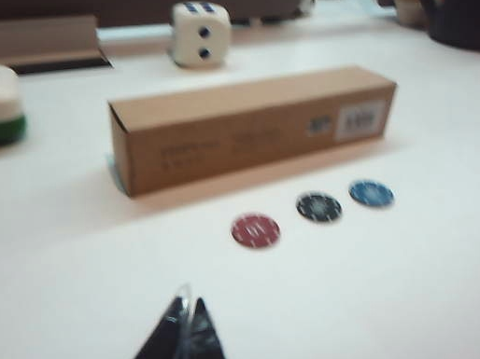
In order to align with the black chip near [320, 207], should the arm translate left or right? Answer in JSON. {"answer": "right"}
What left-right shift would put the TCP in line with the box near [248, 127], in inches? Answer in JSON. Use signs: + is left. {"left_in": -1.0}
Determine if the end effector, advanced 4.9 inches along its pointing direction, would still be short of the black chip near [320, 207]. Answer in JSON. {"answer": true}
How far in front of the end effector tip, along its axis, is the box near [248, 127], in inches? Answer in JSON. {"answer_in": 11.1}
